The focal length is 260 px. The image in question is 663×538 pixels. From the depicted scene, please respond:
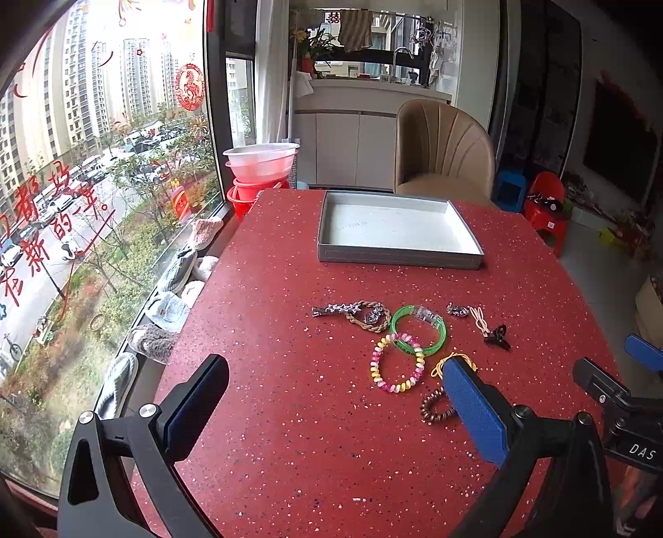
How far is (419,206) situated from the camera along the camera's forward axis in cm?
54.8

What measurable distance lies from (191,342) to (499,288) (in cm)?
48.7

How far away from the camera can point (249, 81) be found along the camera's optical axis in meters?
1.25

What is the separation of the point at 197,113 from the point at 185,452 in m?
1.34

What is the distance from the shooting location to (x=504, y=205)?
5.137ft

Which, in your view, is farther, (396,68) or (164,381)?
(396,68)

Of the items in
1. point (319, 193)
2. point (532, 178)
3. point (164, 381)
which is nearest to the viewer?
point (164, 381)

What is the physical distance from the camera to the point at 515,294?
1.212 feet

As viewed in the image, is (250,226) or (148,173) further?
(148,173)

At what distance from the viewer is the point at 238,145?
4.546ft

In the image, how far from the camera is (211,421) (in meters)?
0.22

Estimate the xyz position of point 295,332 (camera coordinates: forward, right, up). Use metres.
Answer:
(0.313, -0.049, -0.063)

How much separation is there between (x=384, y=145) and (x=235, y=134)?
3.217 feet

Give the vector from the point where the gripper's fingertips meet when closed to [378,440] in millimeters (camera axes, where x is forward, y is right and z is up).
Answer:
(88, 44, -123)

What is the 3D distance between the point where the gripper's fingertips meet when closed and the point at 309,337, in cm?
18.4

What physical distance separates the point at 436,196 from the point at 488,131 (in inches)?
37.70

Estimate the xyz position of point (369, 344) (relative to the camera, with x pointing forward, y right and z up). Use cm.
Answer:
(30.5, 4.2, -7.5)

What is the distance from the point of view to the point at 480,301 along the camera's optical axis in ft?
1.17

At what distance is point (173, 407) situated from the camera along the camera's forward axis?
0.215ft

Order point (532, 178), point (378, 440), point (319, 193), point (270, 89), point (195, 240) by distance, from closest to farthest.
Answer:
point (378, 440)
point (319, 193)
point (195, 240)
point (270, 89)
point (532, 178)

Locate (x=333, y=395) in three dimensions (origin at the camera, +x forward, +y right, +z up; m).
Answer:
(0.256, -0.001, -0.121)

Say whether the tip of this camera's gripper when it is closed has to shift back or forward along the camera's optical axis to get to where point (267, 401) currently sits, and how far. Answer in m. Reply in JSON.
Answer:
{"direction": "forward", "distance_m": 0.115}

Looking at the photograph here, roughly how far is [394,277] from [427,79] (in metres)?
2.08

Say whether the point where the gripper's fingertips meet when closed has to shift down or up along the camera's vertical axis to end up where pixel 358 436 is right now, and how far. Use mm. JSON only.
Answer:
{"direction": "down", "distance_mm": 119}

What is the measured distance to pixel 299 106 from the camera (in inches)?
53.80

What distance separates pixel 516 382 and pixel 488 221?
443mm

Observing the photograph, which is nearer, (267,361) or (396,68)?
(267,361)
